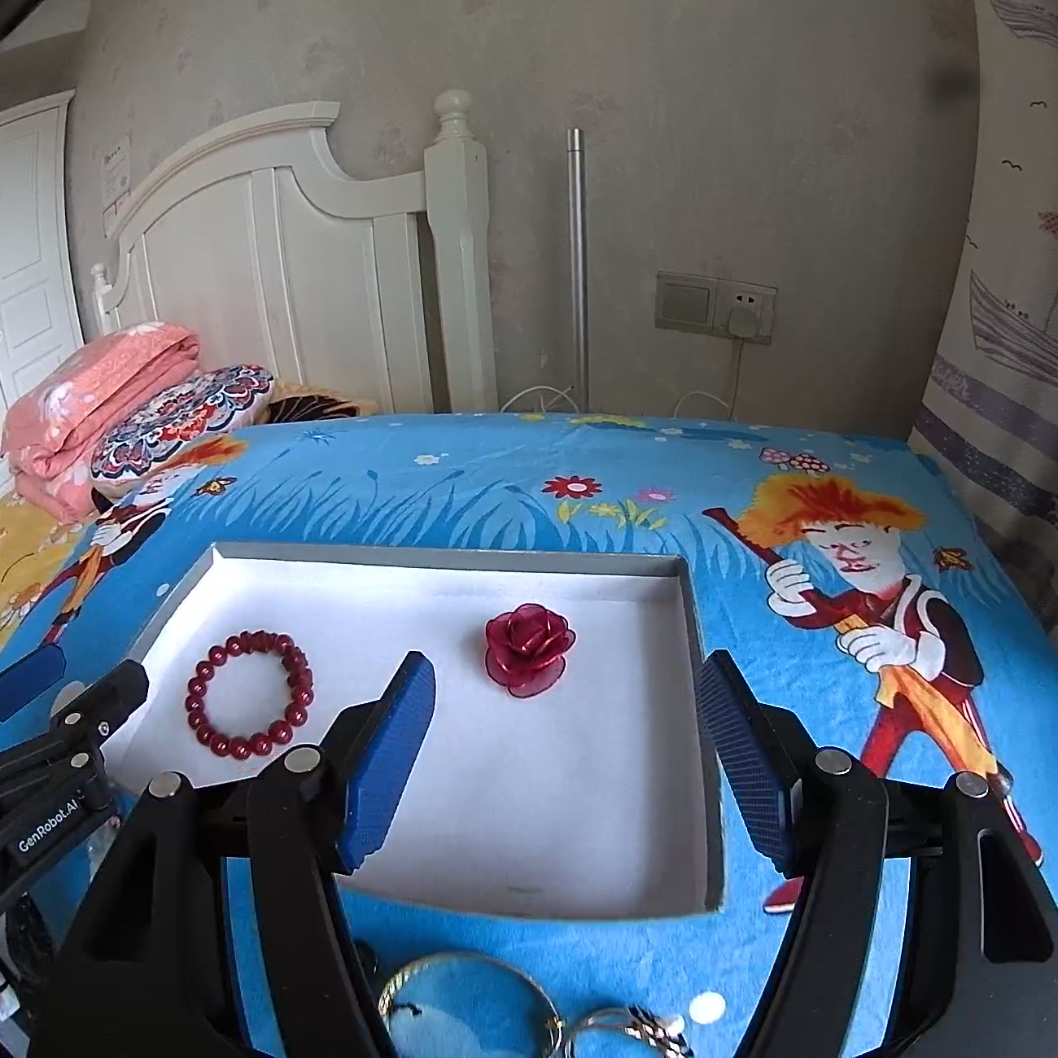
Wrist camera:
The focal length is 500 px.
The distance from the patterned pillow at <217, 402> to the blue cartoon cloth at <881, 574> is 869 millimetres.
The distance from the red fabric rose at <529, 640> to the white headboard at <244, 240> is 1089 millimetres.
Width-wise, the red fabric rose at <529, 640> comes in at 40 millimetres.
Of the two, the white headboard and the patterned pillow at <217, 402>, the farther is the white headboard.
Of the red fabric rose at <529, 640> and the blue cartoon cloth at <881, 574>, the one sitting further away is the blue cartoon cloth.
